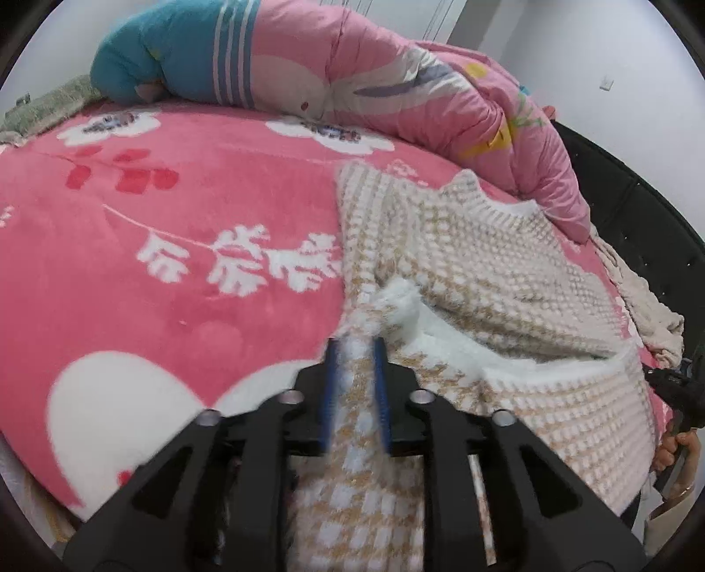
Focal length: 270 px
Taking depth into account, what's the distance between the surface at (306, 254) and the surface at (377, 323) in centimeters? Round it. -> Roughly 8 centimetres in a straight line.
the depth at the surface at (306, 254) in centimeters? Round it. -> Estimated at 19 centimetres.
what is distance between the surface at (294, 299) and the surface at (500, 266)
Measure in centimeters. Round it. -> Looks like 19 centimetres.
